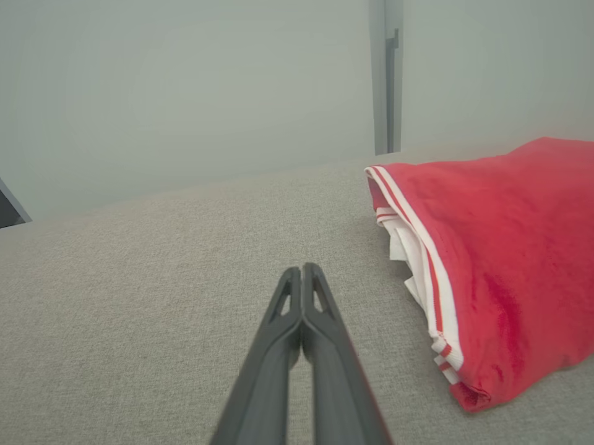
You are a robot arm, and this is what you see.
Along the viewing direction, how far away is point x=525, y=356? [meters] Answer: 0.160 meters
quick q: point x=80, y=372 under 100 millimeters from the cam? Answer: No
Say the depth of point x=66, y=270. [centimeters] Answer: 32.0 centimeters
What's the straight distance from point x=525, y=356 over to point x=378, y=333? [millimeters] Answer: 80 millimeters
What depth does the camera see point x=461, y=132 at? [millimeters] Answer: 707 millimeters
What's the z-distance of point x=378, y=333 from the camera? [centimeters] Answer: 19.9 centimeters
